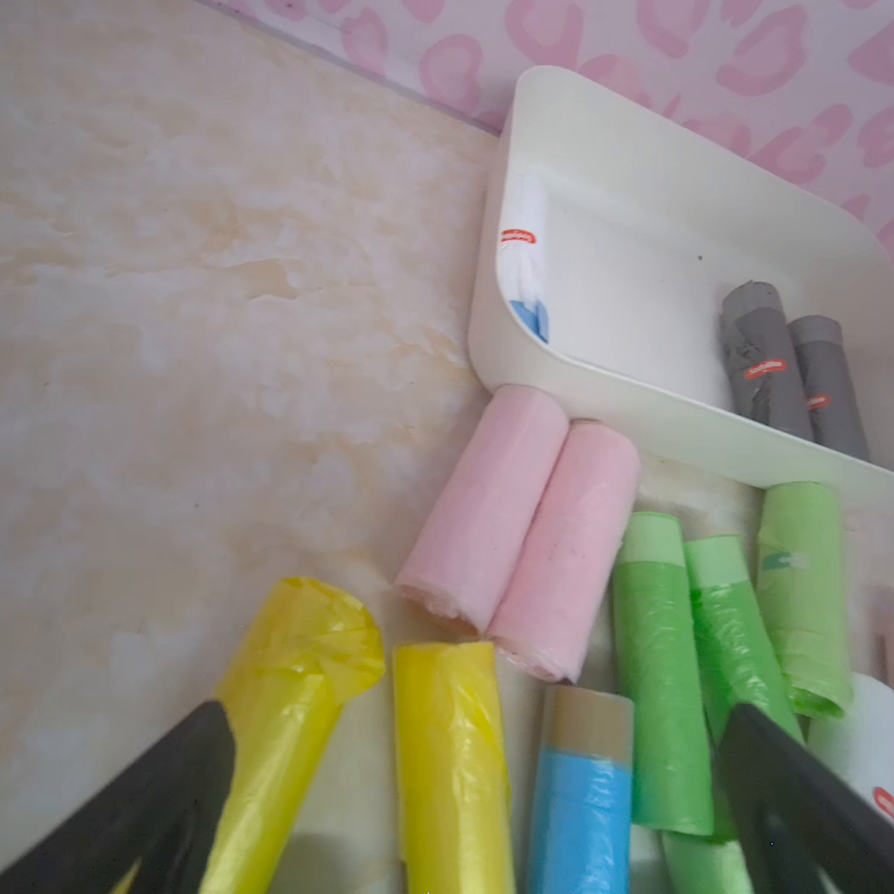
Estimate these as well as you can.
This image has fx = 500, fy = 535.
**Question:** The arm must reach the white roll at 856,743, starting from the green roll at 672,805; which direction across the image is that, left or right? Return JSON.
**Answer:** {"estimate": "right"}

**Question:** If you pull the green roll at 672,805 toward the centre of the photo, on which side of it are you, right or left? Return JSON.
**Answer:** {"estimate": "left"}

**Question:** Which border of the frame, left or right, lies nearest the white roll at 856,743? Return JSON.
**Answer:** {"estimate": "right"}

